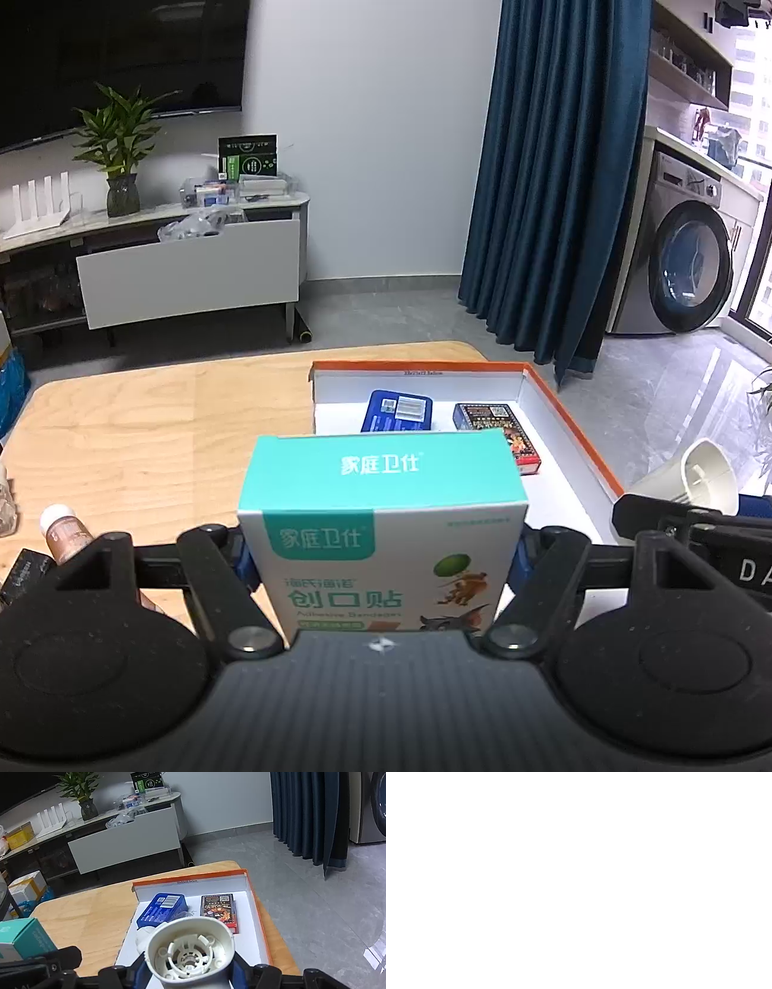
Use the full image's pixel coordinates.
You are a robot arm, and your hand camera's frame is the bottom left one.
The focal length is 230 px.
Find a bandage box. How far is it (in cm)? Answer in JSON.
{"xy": [20, 939], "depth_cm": 12.5}
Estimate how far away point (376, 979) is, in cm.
56.8
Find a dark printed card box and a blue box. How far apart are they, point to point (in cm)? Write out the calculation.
Dark printed card box: pixel (219, 908), depth ≈ 38.0 cm
Blue box: pixel (164, 912), depth ≈ 37.9 cm
Gap across the image ≈ 9.2 cm
Depth gap = 38.0 − 37.9 = 0.1 cm
Straight-line distance = √(gap across the image² + depth gap²) = √(9.2² + 0.1²) = 9.2 cm
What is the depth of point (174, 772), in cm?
140.3
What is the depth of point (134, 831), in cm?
114.7
